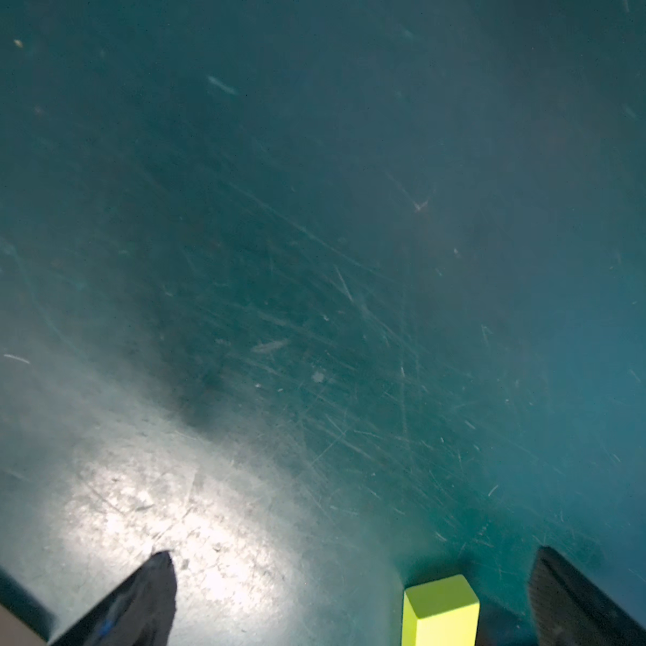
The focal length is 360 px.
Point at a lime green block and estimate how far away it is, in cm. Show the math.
Position in the image: (440, 604)
Edge pixels: (403, 610), (478, 610)
Size in pixels = 478 - 403 = 75 px
Actual size ≈ 3.3 cm
Distance from the camera = focal length * actual size / size in pixels = 360 * 3.3 / 75 = 15.8 cm
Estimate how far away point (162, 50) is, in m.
0.09
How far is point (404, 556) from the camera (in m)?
0.16
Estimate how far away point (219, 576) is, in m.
0.14
